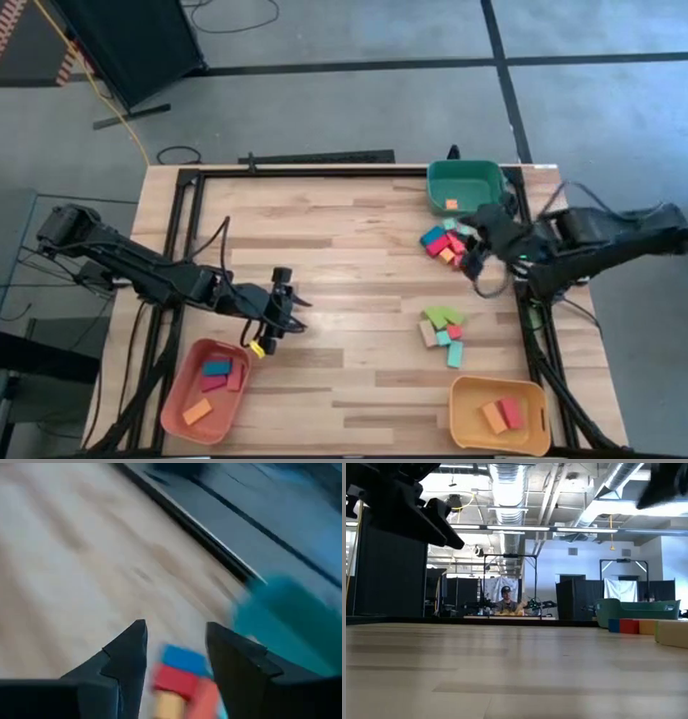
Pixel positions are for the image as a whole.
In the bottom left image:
(1) From the end effector's own viewpoint, up or down to point at the red block at column 176, row 675? Answer in a sentence.
Solution: Head down to aim at the red block at column 176, row 675.
(2) What's the approach-axis offset to the red block at column 176, row 675 from the fingertips? Answer in a sentence.
Solution: That'd be 15.1 centimetres.
